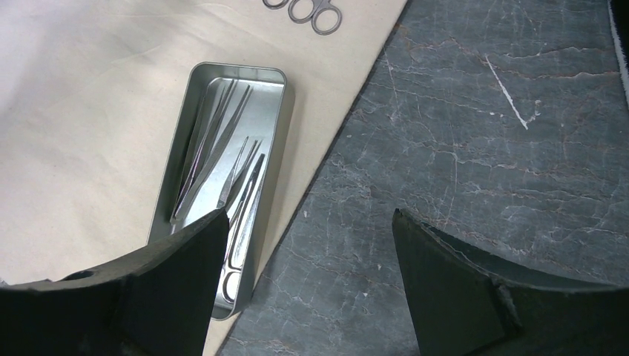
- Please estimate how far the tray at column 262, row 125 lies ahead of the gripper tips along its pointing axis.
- Roughly 134 mm ahead of the tips.
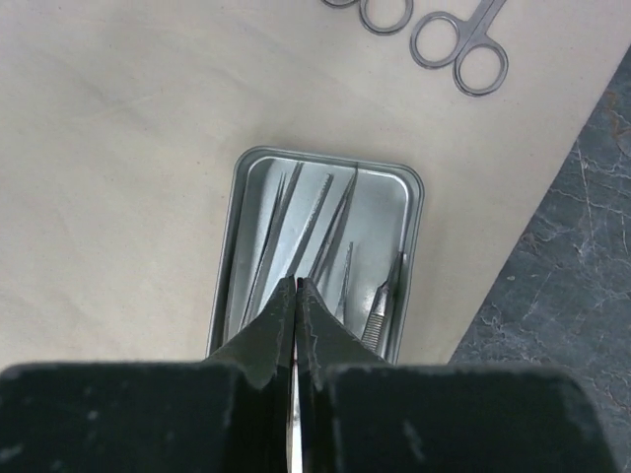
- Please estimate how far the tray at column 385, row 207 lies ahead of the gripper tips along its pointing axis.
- Roughly 70 mm ahead of the tips.
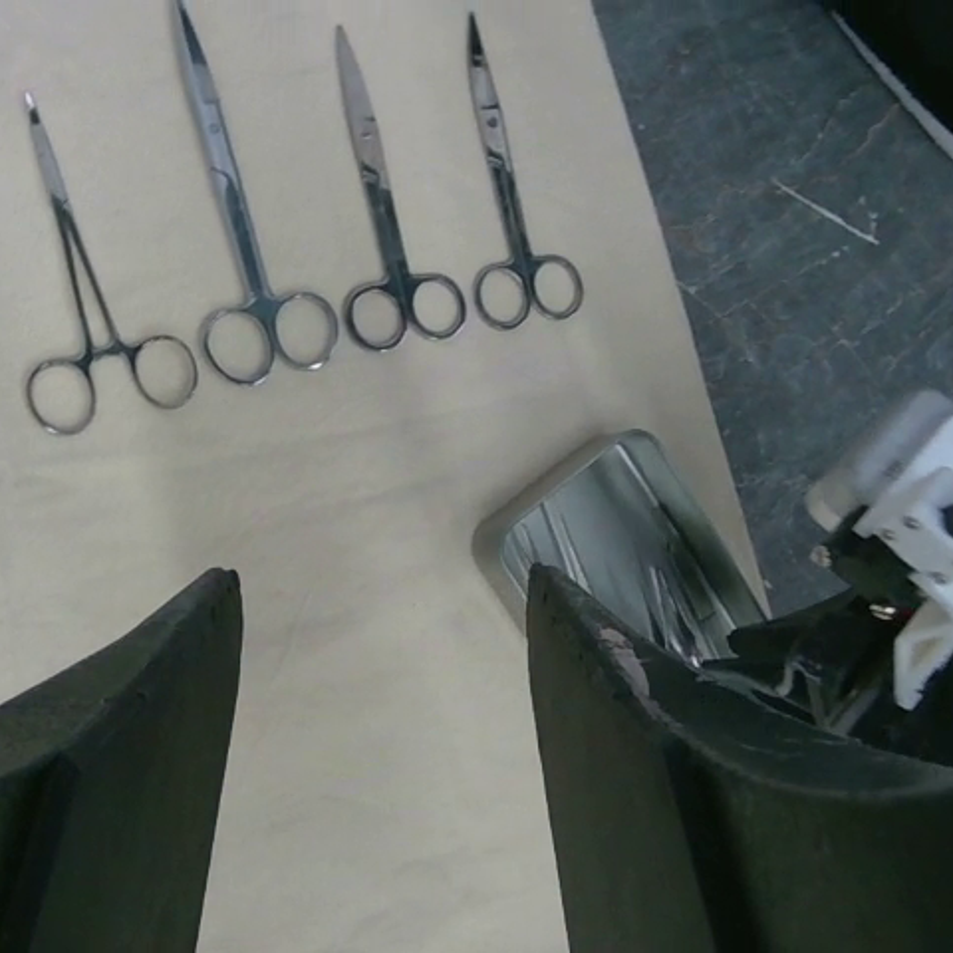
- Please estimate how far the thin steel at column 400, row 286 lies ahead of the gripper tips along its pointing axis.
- Roughly 208 mm ahead of the tips.
